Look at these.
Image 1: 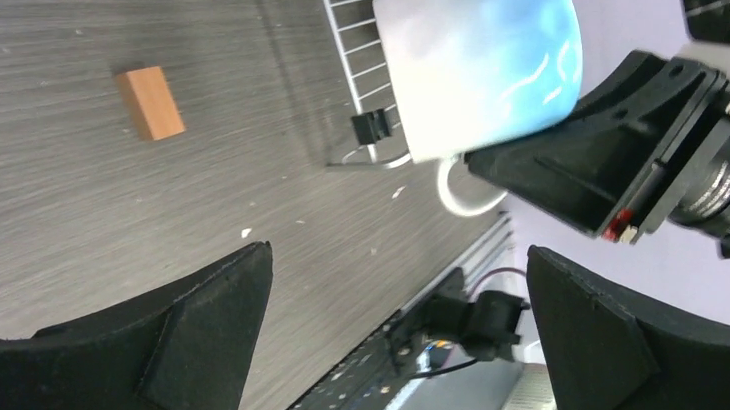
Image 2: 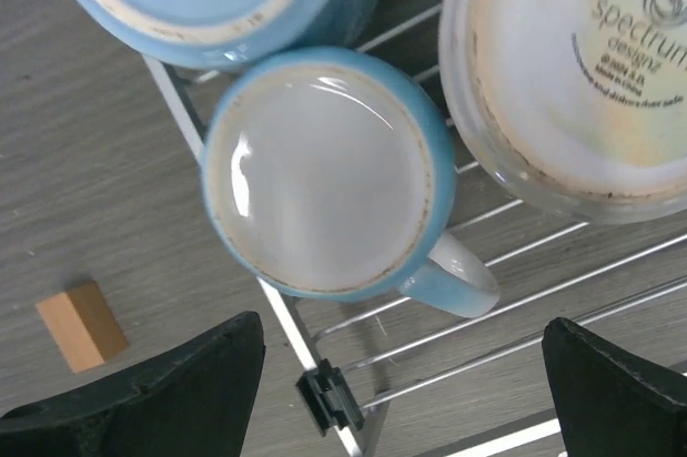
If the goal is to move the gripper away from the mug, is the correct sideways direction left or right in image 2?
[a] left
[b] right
a
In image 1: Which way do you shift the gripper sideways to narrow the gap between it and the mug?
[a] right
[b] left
a
